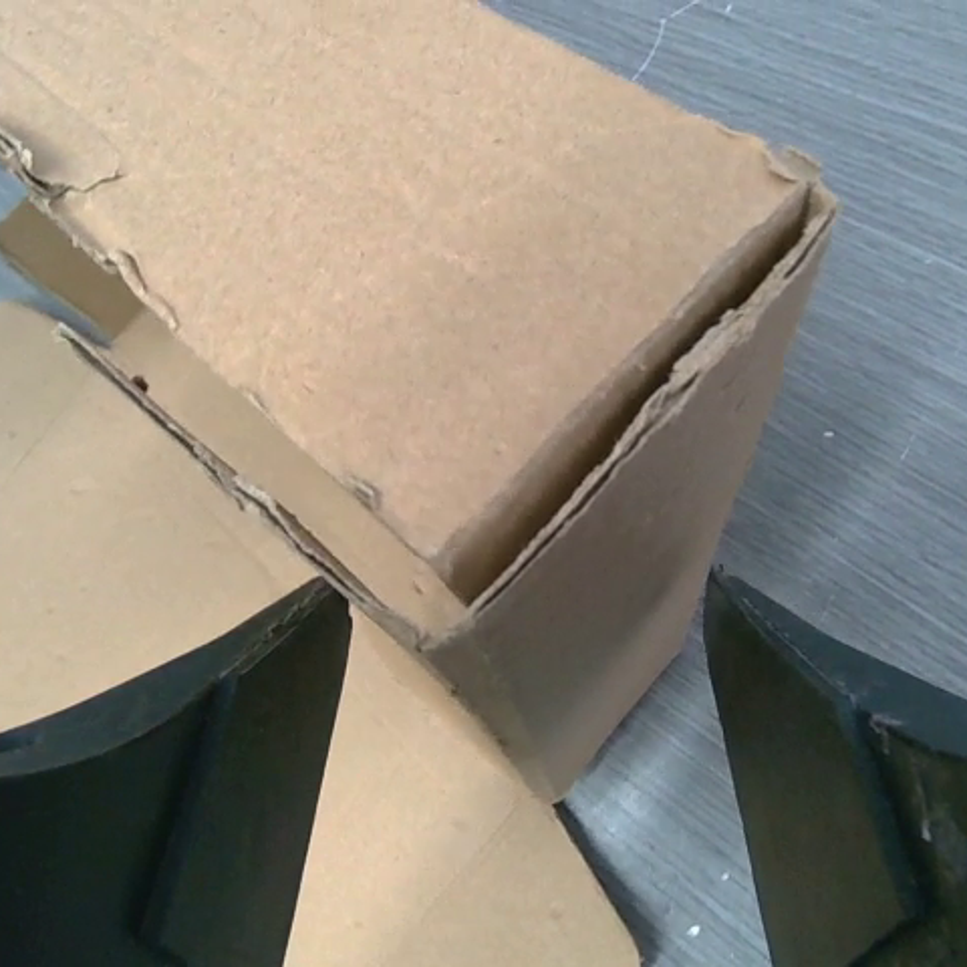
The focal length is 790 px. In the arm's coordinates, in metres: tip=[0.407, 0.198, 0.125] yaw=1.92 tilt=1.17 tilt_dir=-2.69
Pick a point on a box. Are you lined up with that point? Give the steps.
Box: at (458, 301)
Going straight down, the gripper lands at: (519, 587)
Error right in the image ~ 0.012 m (as if seen from straight overhead; perspective puts the point's pixel left of the landing spot)
Error up in the image ~ 0.018 m
Image right, in the arm's axes = (cos(yaw), sin(yaw)) = (cos(1.92), sin(1.92)) = (-0.342, 0.940)
Image up, in the arm's axes = (-sin(yaw), cos(yaw)) = (-0.940, -0.342)
Move = error right * image right + error up * image up = 0.012 * (-0.342, 0.940) + 0.018 * (-0.940, -0.342) = (-0.021, 0.005) m
Goal = tip + move = (0.407, 0.198) + (-0.021, 0.005) = (0.386, 0.203) m
Length of the move = sqrt((-0.021)**2 + 0.005**2) = 0.022 m
Lined up (within 0.02 m)? 0.022 >= 0.02, so no
